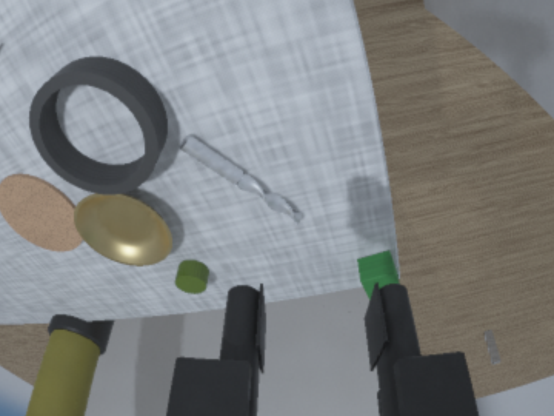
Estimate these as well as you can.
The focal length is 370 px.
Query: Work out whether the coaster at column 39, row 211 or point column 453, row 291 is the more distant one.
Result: Point column 453, row 291.
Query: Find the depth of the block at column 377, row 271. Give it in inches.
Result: 11.7 inches.
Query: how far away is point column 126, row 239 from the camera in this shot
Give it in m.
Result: 0.301 meters.
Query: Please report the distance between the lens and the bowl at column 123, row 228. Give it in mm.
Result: 292 millimeters.
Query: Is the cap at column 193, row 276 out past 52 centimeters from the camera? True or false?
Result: False.
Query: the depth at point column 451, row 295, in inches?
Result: 75.2 inches.
